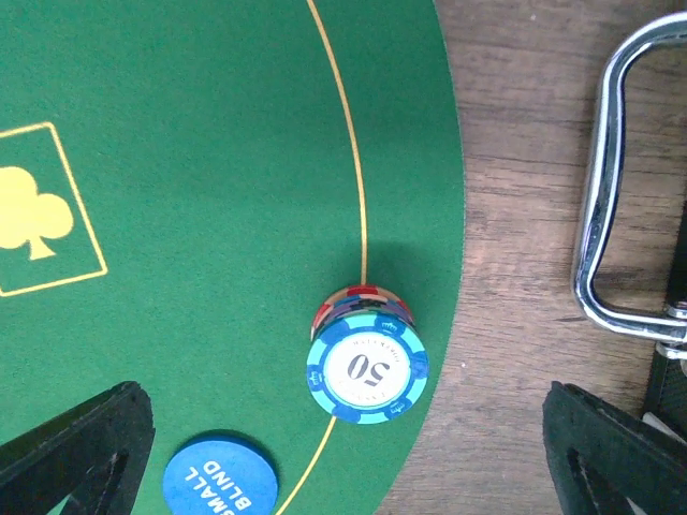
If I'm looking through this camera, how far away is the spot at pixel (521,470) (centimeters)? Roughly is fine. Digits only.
18

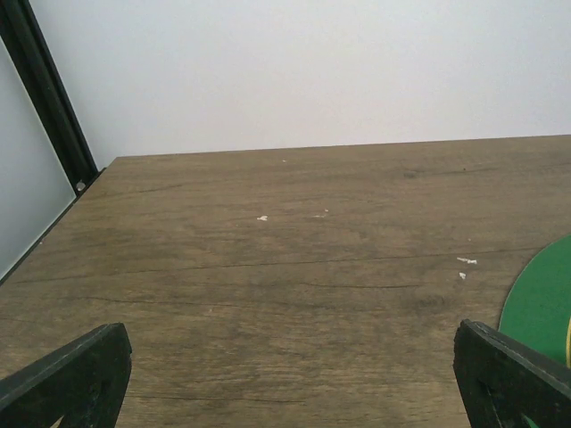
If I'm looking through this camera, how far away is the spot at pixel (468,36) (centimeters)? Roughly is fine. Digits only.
40

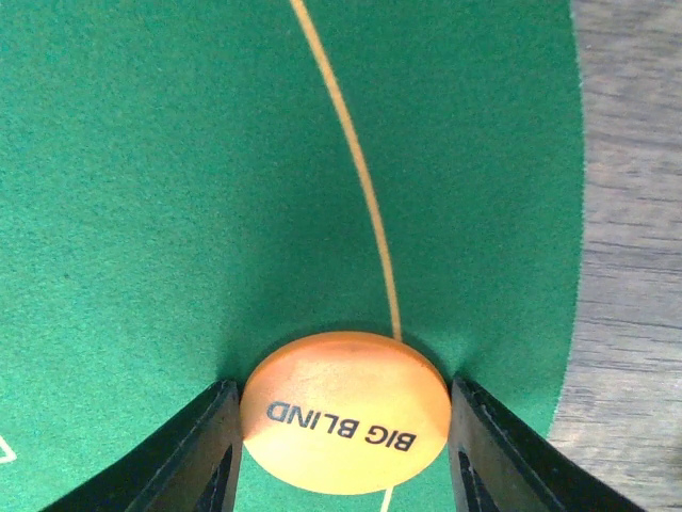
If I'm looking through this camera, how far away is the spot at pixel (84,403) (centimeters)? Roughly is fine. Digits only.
10

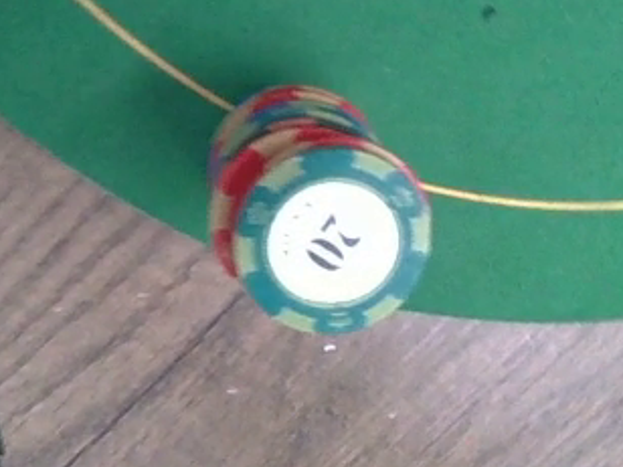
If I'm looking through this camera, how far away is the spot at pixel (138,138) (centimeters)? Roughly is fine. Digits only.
21

